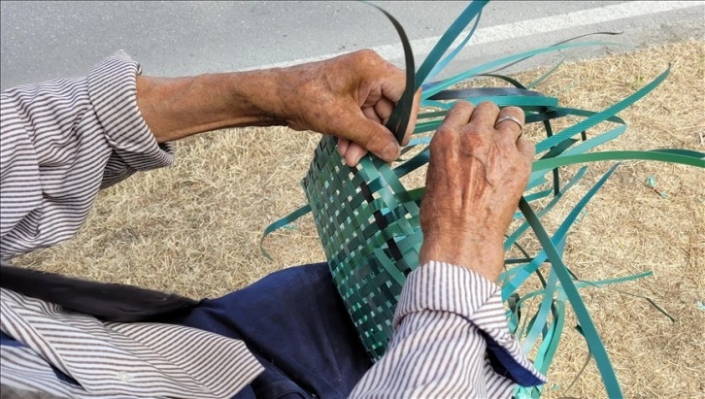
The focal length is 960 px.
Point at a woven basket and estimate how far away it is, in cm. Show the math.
Position in the image: (365, 236)
Edge pixels: (334, 139), (381, 356)
Size in pixels = sqrt((381 - 334)**2 + (356 - 139)**2) = 222 px
Physical size ~ 22.7 cm
Distance = focal length * physical size / size in pixels = 960 * 22.7 / 222 = 98.2 cm
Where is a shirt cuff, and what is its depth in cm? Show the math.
Position in the image: (471, 308)
Edge pixels: (417, 269), (545, 378)
Size in pixels = sqrt((545 - 417)**2 + (378 - 269)**2) = 168 px
Physical size ~ 15.2 cm
Distance = focal length * physical size / size in pixels = 960 * 15.2 / 168 = 86.9 cm
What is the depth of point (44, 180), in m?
0.982
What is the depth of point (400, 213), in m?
0.942
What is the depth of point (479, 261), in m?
0.904
